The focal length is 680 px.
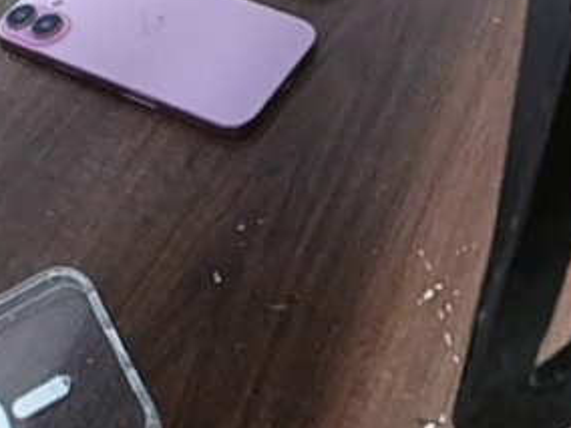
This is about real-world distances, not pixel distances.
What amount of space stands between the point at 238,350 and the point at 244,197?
0.201 ft

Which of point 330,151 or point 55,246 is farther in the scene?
point 330,151

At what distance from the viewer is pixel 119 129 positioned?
0.908ft

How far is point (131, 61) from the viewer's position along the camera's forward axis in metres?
0.289

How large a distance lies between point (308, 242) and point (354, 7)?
0.436ft

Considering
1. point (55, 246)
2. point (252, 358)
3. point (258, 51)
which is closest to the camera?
point (252, 358)

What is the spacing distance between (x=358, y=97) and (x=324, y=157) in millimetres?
36

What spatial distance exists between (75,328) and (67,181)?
64 mm

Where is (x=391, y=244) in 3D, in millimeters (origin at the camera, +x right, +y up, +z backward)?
(39, -11, -247)

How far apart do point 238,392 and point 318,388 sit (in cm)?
2.7

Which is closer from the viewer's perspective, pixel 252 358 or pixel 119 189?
pixel 252 358

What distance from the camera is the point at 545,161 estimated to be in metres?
0.084

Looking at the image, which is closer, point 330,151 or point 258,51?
point 330,151

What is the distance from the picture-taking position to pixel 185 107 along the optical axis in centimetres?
27.4

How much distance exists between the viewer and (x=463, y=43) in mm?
305

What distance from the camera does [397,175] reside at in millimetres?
263

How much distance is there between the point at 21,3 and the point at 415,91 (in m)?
0.197

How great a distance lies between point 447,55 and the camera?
0.300 m

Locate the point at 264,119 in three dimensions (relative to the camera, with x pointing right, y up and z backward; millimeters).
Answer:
(-9, 39, -278)

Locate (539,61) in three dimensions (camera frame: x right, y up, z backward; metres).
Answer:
(0.034, 0.022, -0.086)

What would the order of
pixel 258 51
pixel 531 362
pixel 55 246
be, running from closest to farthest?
1. pixel 531 362
2. pixel 55 246
3. pixel 258 51

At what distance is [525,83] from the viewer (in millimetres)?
90

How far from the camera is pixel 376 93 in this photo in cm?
28.6
